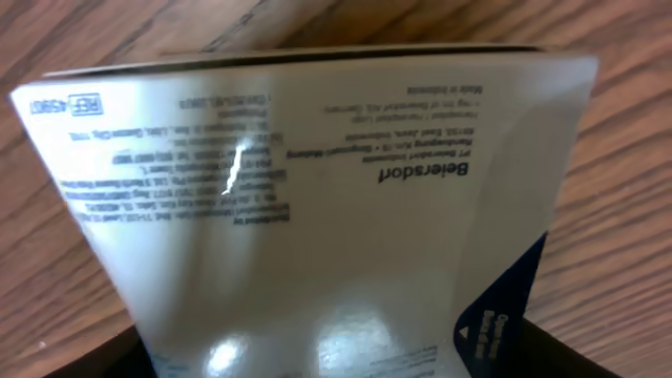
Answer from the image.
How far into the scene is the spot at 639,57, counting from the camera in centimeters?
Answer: About 8.4 cm
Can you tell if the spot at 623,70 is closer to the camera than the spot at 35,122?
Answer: No
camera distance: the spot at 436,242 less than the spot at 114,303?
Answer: Yes
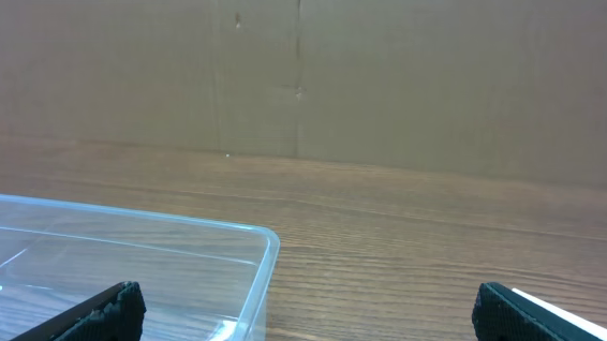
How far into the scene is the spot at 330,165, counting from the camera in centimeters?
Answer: About 62.4 cm
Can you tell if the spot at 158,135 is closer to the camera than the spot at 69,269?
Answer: No
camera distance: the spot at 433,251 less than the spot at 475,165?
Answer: Yes
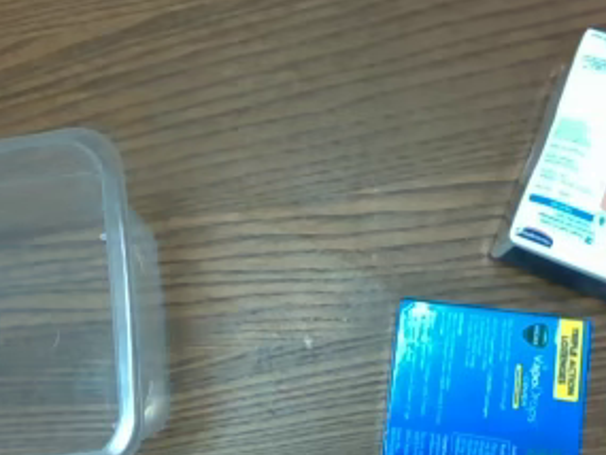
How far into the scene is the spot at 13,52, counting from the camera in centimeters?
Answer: About 38.9 cm
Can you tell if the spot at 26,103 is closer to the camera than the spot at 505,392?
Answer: No
